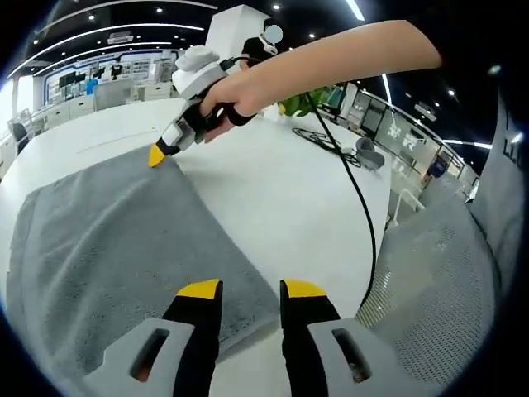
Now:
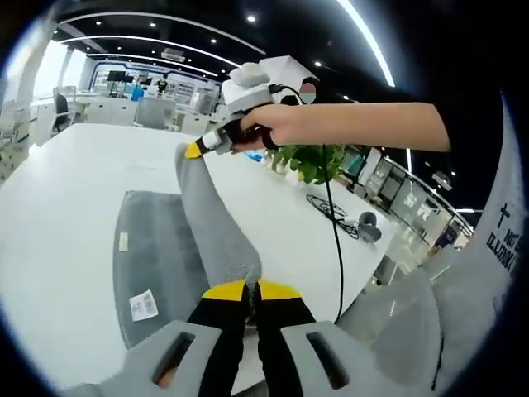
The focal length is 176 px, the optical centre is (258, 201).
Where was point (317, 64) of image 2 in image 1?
[275, 7]
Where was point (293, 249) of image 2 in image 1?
[298, 186]
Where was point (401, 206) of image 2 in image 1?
[385, 137]
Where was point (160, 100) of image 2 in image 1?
[116, 81]
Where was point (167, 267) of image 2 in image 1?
[131, 256]
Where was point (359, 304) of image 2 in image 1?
[391, 239]
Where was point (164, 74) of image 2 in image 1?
[116, 59]
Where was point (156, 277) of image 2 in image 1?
[120, 277]
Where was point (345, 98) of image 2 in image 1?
[311, 35]
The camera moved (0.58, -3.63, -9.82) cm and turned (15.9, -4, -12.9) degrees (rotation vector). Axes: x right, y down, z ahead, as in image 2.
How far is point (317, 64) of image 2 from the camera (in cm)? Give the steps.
Match in image 1: (275, 7)
Lens distortion: too large to triangulate
Estimated depth ~ 276.6 cm
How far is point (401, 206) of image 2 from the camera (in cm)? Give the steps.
Match in image 1: (385, 137)
Lens distortion: too large to triangulate
Estimated depth ~ 441.4 cm
